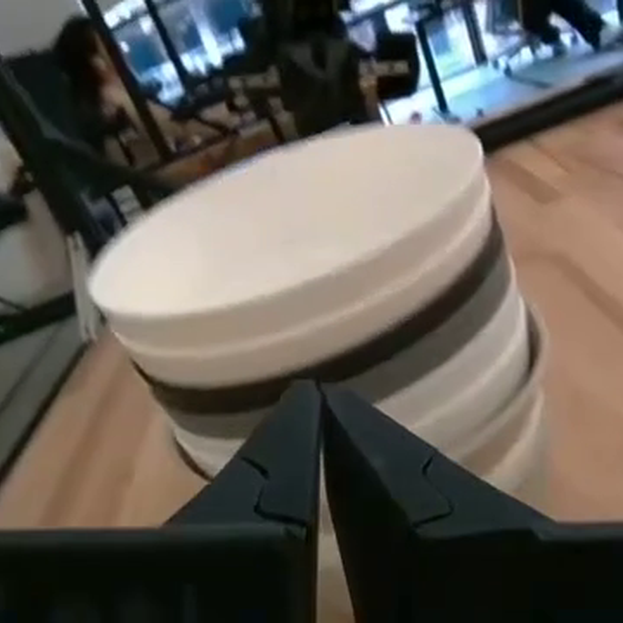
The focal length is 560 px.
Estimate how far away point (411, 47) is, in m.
0.532
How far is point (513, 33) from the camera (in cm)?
402.8
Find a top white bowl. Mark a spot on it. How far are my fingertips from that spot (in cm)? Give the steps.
Where the fingertips would meet: at (331, 404), depth: about 10.9 cm
Top white bowl: at (286, 308), depth: about 15.9 cm
Forward = object depth - fingertip depth = 15.9 - 10.9 = 5.0 cm
Right of the fingertips: about -0.8 cm
Down from the fingertips: about -1.8 cm
Distance = sqrt(forward^2 + right^2 + down^2) = sqrt(5.0^2 + (-0.8)^2 + (-1.8)^2) = 5.4 cm
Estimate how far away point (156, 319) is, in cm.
17.3
